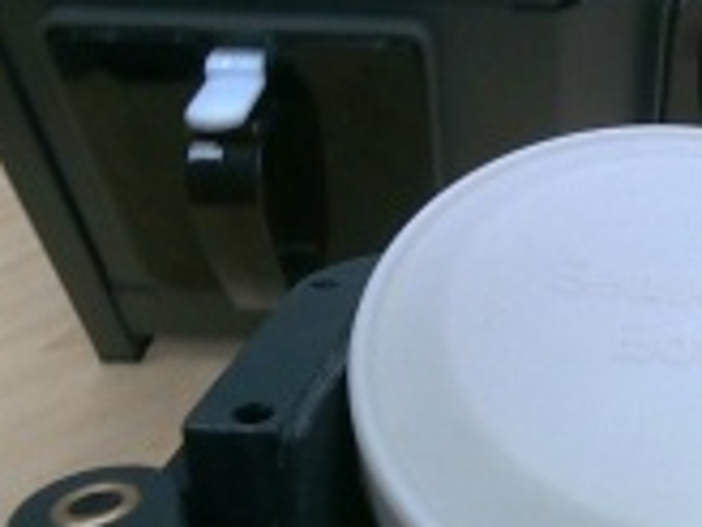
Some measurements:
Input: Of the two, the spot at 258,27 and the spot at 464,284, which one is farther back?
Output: the spot at 258,27
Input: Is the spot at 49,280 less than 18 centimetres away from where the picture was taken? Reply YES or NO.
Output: NO
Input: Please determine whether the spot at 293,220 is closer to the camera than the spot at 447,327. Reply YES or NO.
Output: NO
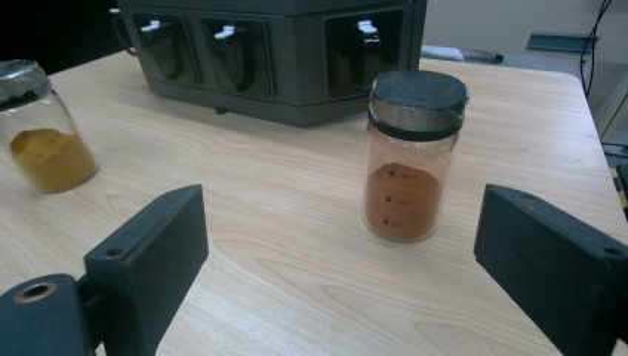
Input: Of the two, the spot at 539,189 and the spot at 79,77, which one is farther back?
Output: the spot at 79,77
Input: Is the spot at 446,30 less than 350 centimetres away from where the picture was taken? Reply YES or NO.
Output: YES
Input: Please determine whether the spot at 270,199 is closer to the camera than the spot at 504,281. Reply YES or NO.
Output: NO
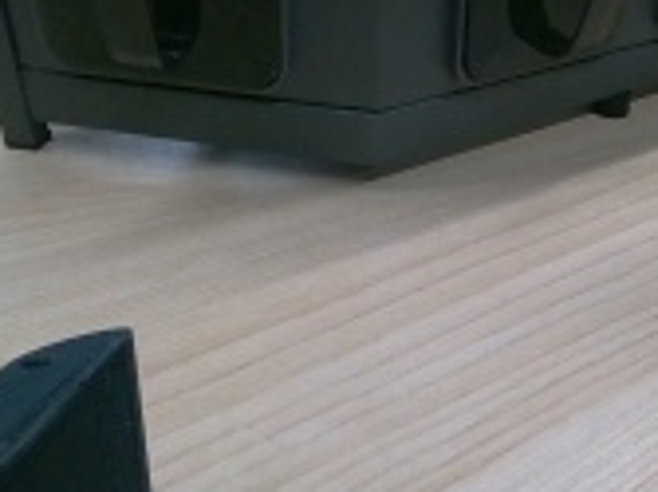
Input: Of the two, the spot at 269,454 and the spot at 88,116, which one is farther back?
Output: the spot at 88,116
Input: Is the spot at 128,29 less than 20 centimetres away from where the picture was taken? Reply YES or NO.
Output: NO
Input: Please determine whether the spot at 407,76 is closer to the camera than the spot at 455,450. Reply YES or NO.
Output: NO
